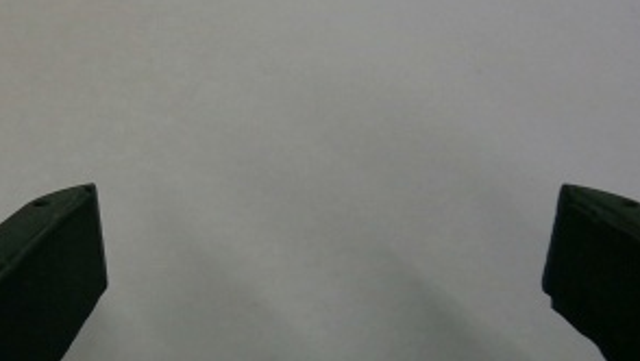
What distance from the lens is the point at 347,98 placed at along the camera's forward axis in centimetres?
15.8

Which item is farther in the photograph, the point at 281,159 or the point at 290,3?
the point at 290,3

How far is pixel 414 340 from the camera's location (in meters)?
0.117

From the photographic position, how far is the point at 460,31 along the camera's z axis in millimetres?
189

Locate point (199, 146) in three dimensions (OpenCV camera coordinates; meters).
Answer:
(-0.036, -0.010, 0.137)

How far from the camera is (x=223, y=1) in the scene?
176 mm

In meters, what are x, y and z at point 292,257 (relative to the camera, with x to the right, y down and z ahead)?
(-0.007, 0.020, 0.123)

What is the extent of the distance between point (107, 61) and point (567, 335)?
0.155 meters

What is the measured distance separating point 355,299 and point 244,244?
1.23 inches

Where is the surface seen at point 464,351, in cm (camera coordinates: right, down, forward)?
(3.4, 4.1, 11.7)

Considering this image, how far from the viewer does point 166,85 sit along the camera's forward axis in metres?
0.148

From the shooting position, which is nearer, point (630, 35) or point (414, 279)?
point (414, 279)

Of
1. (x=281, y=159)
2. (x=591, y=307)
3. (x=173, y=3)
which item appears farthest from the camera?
(x=173, y=3)

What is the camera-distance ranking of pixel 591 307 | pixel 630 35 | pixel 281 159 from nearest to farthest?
pixel 591 307
pixel 281 159
pixel 630 35

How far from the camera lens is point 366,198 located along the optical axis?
13.7cm

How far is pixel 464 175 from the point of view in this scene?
148 mm

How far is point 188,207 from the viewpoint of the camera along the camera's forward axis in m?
0.125

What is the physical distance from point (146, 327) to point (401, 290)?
6.3cm

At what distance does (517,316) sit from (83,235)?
0.105 meters

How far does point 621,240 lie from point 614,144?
4.21 inches

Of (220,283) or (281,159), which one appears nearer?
(220,283)

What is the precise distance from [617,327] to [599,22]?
0.172 meters

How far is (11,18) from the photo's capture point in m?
0.153
